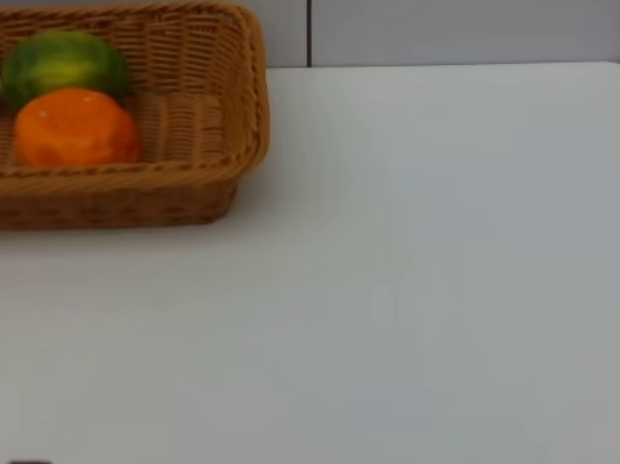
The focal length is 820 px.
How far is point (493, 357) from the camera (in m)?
0.472
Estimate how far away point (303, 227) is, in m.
0.545
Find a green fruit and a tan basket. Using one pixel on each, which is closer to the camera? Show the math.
Green fruit: pixel (55, 59), depth ≈ 54.3 cm
Tan basket: pixel (198, 104), depth ≈ 61.9 cm
Compare the depths: 54.3 < 61.9
Closer to the camera: green fruit
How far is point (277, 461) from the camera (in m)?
0.421
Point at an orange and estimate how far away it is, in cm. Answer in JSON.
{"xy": [70, 124], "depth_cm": 50.3}
